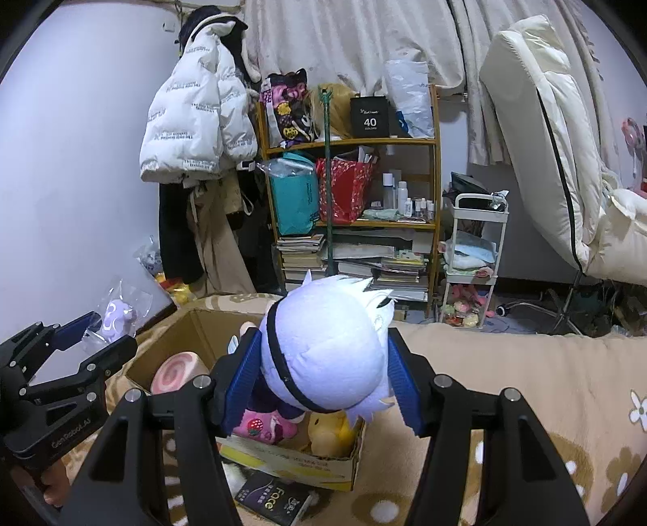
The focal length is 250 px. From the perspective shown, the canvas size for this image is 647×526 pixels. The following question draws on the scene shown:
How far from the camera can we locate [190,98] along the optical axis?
605 millimetres

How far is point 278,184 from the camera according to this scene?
0.908m

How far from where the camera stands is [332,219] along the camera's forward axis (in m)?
0.966

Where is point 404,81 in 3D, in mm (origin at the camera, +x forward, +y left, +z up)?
(688, -300, 687)

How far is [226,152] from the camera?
2.679ft

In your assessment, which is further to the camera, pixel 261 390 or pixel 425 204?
pixel 425 204

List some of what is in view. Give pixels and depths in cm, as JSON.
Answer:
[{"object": "open cardboard box", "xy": [299, 465], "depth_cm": 14.5}, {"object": "wooden shelf", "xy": [351, 142], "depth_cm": 82.7}, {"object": "yellow bear plush", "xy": [328, 435], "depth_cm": 17.2}, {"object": "pink strawberry plush", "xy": [263, 429], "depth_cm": 20.9}, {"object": "pink swirl cushion", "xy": [178, 370], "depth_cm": 22.4}, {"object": "white-haired plush doll", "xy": [324, 355], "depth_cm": 9.5}]

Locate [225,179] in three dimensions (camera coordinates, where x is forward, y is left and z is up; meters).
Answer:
(0.985, 0.423, 0.392)

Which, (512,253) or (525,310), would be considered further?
(512,253)

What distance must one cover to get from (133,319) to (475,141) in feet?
3.901

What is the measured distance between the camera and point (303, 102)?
2.770 feet

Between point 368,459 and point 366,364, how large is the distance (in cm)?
20.2

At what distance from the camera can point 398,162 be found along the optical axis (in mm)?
1051

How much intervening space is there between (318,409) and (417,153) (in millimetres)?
1157

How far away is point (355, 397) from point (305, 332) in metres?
0.037

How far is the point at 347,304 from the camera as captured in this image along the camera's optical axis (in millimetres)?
110

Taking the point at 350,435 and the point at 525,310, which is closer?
the point at 350,435

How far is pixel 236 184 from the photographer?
3.328 ft
